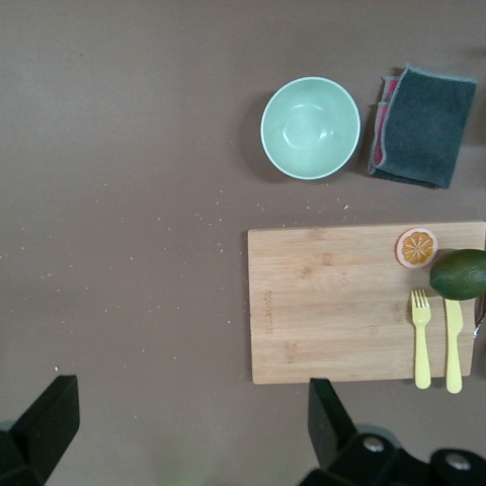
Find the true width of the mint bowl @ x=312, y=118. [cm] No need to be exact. 12 centimetres
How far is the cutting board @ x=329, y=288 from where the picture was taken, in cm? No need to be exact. 56 centimetres
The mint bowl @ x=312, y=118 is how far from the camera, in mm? 506 millimetres
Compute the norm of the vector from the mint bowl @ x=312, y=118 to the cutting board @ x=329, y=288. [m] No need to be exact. 0.23 metres
